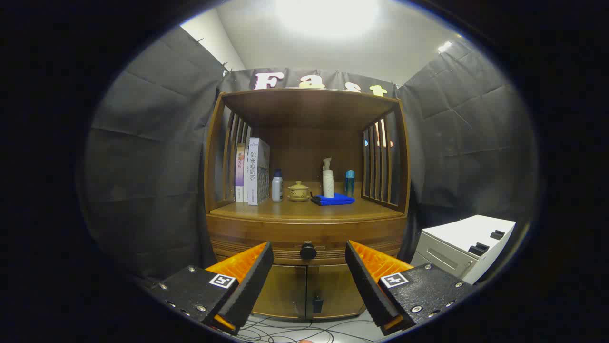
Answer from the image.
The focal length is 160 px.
Say how far the cabinet at (307,286) is from the blue cloth at (333,200). (Unit: centimetres) Digits only.
33.6
For the cabinet at (307,286) and the blue cloth at (333,200), which is farther from the camera?
blue cloth
Which is the more distant of point (372,239) and point (305,61)?
point (305,61)
